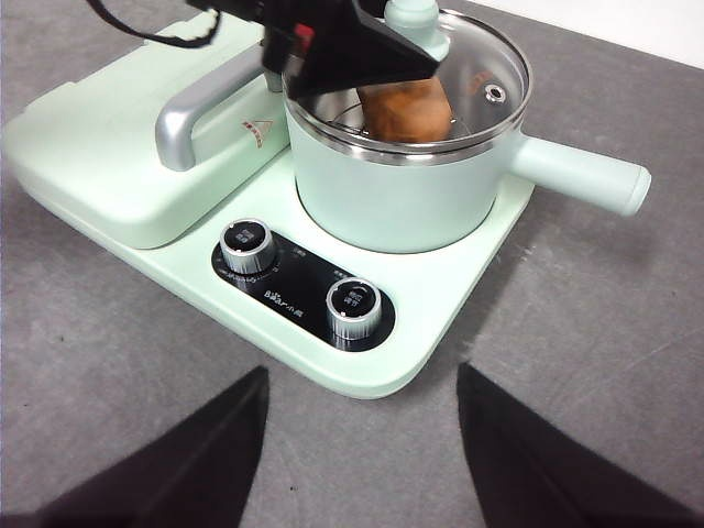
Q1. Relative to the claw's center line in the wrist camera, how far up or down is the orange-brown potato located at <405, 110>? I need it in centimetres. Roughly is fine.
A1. up 5

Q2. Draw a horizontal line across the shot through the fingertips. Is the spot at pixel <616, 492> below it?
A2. yes

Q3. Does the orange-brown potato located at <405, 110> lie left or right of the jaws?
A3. right

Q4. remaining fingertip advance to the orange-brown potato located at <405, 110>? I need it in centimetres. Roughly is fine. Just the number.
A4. 22

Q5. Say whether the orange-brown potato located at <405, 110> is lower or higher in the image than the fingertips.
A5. higher

